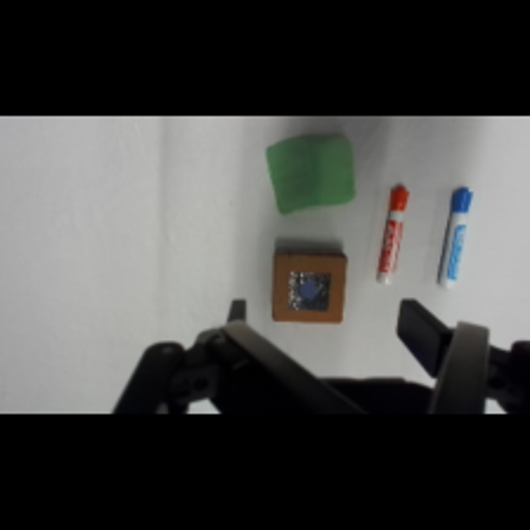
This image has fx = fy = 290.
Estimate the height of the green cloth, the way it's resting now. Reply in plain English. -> I'd say 1.8 inches.
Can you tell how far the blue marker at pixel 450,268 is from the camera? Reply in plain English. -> 14.8 inches from the camera.
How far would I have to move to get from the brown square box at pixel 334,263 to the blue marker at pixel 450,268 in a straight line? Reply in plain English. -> The distance is about 6.2 inches.
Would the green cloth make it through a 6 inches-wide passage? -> Yes.
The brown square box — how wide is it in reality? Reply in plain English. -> 3.6 inches
